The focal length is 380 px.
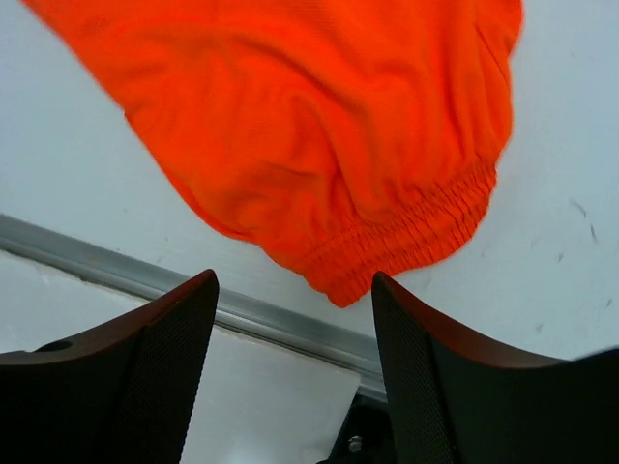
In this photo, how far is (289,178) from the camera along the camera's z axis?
0.24 metres

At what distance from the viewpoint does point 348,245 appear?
9.83 inches

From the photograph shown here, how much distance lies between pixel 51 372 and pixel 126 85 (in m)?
0.26

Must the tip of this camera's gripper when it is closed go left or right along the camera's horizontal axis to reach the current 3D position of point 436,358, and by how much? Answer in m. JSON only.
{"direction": "right", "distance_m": 0.031}

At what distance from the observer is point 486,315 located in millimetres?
284

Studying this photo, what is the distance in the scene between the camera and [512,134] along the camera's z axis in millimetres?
253

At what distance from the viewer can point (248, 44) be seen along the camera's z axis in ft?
0.78

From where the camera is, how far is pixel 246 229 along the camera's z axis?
0.27 meters

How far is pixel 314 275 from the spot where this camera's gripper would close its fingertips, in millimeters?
117

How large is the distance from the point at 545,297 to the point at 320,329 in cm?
16.9

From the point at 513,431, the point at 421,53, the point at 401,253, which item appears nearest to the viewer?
the point at 513,431

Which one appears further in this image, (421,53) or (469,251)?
(469,251)

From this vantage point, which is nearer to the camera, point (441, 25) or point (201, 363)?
point (201, 363)

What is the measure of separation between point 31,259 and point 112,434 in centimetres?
30.8

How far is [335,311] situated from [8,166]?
28.1 centimetres

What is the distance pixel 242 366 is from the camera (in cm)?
31.0

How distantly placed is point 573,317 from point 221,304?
0.27 m

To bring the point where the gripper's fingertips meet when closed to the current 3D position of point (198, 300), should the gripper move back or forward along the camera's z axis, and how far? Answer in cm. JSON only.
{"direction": "back", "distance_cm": 2.7}

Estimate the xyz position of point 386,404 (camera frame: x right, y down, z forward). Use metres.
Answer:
(0.061, 0.133, 0.301)

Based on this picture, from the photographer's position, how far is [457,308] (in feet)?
0.93

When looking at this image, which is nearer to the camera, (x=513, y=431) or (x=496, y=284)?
(x=513, y=431)

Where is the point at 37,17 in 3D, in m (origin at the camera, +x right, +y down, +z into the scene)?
(-0.192, -0.155, 0.265)

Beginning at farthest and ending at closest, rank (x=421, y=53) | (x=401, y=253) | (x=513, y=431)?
(x=401, y=253), (x=421, y=53), (x=513, y=431)

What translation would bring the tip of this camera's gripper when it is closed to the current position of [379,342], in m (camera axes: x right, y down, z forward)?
(0.031, 0.020, -0.018)

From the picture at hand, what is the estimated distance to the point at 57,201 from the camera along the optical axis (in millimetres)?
298

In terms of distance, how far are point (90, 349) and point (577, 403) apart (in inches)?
3.14

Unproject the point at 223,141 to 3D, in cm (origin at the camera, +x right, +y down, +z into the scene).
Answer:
(-5.6, -6.3, 24.6)
